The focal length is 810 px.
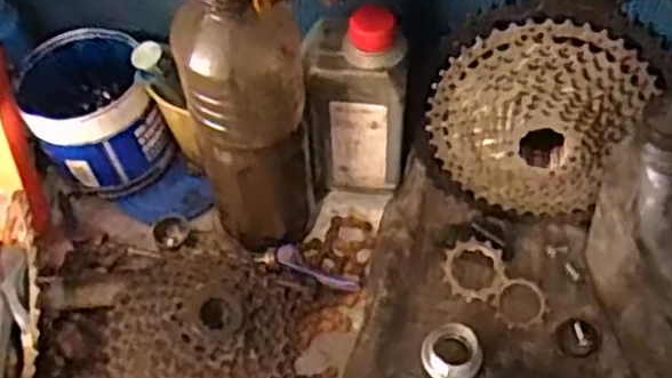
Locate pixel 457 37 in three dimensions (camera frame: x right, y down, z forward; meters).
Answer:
(0.085, -0.106, 0.559)

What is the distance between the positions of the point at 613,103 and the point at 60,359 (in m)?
0.431

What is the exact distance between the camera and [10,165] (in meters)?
0.611

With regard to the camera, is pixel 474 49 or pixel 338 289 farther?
pixel 338 289

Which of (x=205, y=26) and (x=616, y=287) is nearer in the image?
(x=205, y=26)

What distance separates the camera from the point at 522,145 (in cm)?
56.6

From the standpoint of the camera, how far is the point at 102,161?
0.627 meters

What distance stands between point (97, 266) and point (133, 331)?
0.262ft

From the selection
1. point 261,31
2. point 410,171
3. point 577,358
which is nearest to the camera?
point 261,31

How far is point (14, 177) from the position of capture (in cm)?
61.4

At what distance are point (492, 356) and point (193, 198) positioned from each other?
268 mm

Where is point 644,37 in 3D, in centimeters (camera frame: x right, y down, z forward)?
(20.7, -10.2, 53.5)

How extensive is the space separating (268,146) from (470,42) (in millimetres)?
160

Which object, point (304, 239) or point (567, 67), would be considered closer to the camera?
point (567, 67)

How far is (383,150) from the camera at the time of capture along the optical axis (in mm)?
607

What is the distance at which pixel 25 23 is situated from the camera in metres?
0.645

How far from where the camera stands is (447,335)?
58.9 centimetres

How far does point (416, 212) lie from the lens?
2.100 ft

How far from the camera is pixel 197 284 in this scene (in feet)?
1.829

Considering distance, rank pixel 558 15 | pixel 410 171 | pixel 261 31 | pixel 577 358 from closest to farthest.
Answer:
pixel 261 31, pixel 558 15, pixel 577 358, pixel 410 171

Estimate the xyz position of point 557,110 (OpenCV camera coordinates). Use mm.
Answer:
(152, -54, 547)

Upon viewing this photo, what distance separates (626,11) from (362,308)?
0.282 metres

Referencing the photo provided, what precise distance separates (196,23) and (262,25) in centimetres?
3.8
